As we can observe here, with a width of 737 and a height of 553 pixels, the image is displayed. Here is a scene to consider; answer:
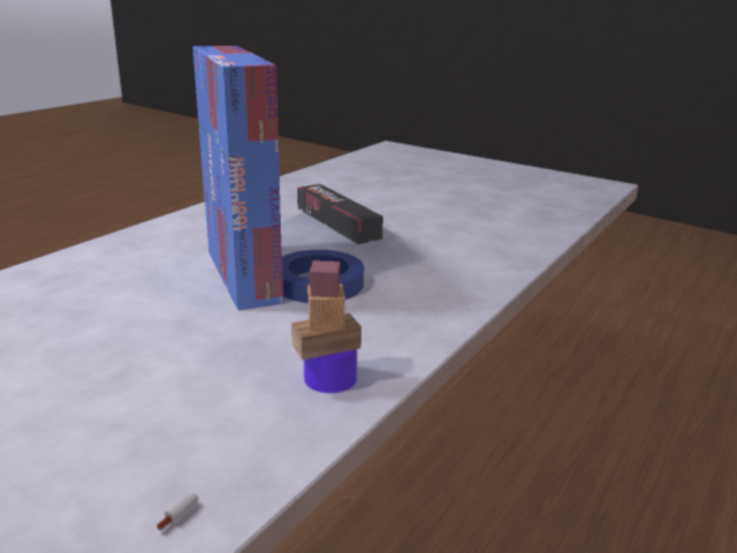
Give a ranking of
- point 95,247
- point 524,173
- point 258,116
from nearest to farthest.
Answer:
point 258,116, point 95,247, point 524,173

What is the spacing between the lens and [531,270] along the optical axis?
36.41 inches

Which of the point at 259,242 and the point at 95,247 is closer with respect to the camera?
the point at 259,242

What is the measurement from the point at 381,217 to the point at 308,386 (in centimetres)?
40.1

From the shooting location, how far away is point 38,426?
58.9 centimetres

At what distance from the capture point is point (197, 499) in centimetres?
50.5

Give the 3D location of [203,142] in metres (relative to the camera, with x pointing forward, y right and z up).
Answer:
(0.863, -0.207, 0.168)

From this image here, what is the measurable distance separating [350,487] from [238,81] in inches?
42.60

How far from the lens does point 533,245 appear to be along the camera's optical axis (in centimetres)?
100.7

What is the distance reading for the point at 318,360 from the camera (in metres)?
0.63

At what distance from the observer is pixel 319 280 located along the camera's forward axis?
612 millimetres

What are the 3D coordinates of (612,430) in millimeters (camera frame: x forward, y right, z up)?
(1756, 623, -393)

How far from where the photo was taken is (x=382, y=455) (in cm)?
164.3

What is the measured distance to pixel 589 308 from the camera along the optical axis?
2.39 m

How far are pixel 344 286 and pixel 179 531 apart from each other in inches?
15.33

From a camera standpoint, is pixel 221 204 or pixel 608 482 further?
pixel 608 482

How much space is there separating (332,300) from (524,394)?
4.573 feet
